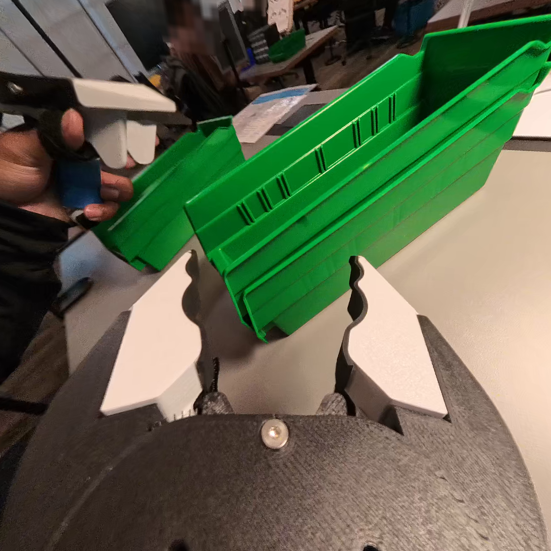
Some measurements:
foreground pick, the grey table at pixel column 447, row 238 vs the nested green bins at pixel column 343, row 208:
nested green bins
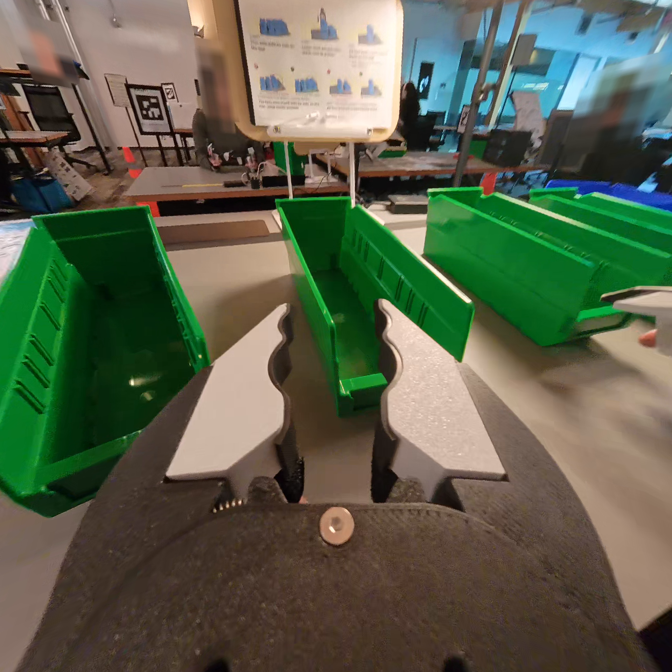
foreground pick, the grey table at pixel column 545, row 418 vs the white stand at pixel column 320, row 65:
grey table
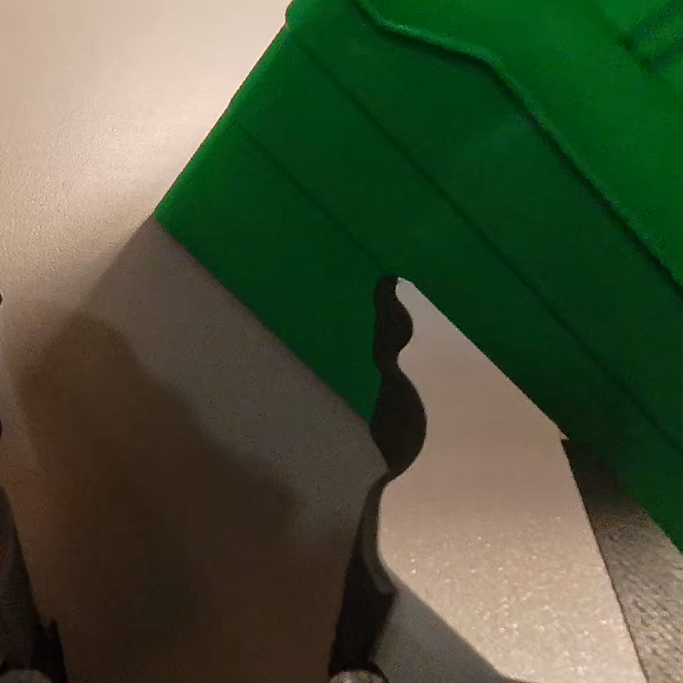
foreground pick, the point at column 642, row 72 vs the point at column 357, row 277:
point at column 642, row 72
